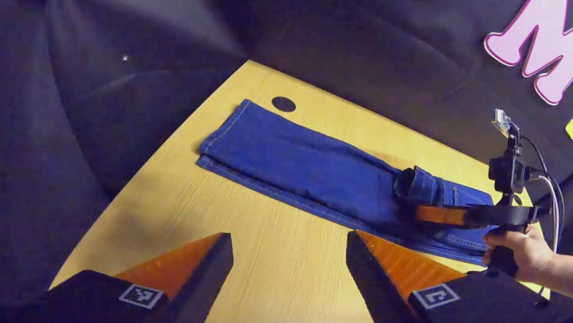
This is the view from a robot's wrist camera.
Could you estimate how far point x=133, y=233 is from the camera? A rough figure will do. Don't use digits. two hundred sixty-three millimetres
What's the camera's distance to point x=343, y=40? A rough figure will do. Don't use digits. four hundred thirty-seven millimetres
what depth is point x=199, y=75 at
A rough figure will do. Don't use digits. five hundred fifty-eight millimetres
